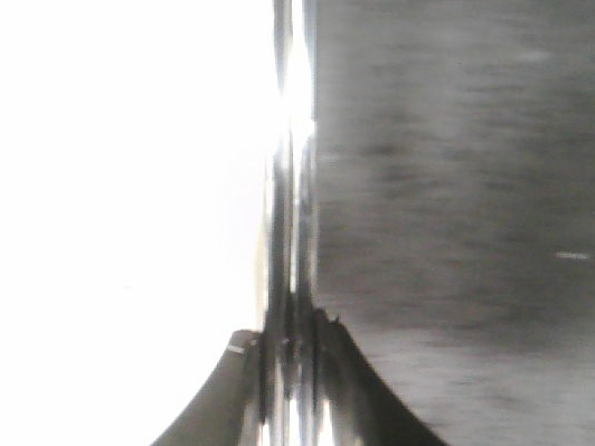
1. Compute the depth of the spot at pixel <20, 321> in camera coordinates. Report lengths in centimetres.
17.0
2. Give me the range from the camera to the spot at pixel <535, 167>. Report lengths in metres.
0.153
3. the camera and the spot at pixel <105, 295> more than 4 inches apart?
yes
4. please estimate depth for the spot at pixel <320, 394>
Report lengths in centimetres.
10.0
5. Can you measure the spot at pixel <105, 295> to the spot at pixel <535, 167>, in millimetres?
128
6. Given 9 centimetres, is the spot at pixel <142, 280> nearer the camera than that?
no
